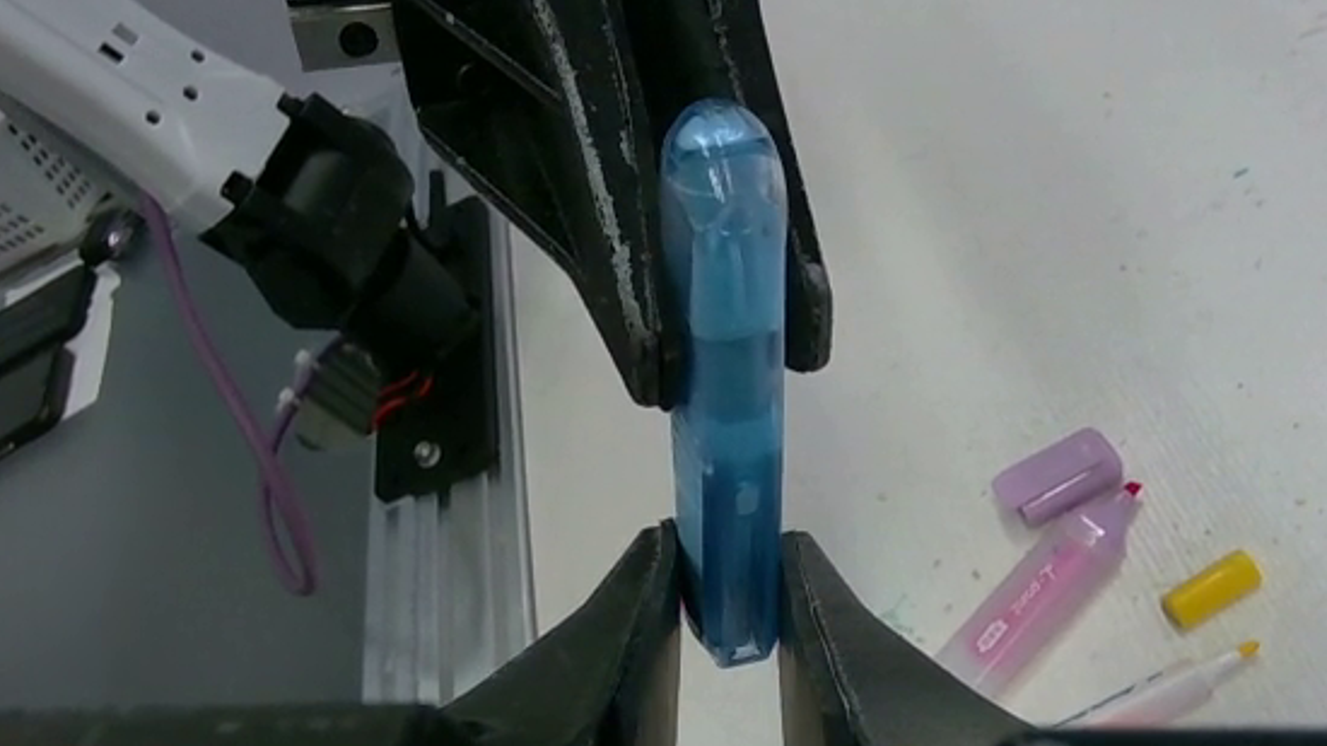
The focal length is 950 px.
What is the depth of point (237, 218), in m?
0.397
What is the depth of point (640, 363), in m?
0.106
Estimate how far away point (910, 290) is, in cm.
42.8
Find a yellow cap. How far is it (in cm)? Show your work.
Location: (1212, 587)
Endpoints: (1167, 617), (1258, 563)
Span in the image = sqrt((1258 - 1167)^2 + (617 - 563)^2) = 106 px
Actual span: about 3.4 cm
Depth = focal length * actual span / span in the image = 950 * 3.4 / 106 = 30.5 cm
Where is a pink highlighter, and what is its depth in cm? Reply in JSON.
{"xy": [1045, 590], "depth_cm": 32.5}
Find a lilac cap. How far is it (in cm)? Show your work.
Location: (1055, 476)
Endpoints: (1002, 508), (1113, 450)
Span in the image = sqrt((1113 - 1002)^2 + (508 - 450)^2) = 125 px
Actual span: about 4.4 cm
Depth = focal length * actual span / span in the image = 950 * 4.4 / 125 = 33.4 cm
